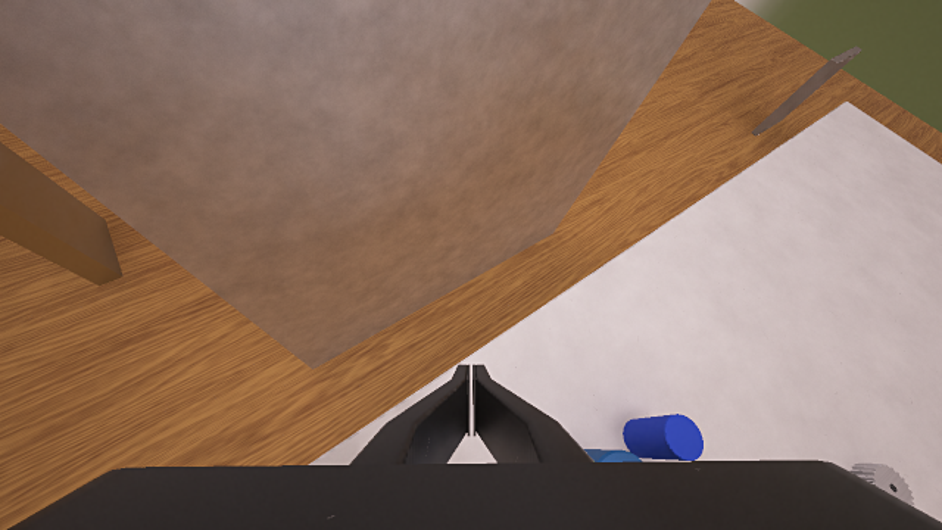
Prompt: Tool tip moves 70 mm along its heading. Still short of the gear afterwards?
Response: yes

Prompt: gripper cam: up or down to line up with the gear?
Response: down

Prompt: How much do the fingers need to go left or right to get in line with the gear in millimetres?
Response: 347 right

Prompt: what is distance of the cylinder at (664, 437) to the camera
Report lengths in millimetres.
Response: 231

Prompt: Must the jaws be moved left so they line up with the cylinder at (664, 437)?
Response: no

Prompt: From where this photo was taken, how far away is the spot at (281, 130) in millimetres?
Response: 398

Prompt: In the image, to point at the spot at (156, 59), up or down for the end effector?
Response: up

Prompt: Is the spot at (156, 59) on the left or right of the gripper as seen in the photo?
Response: left

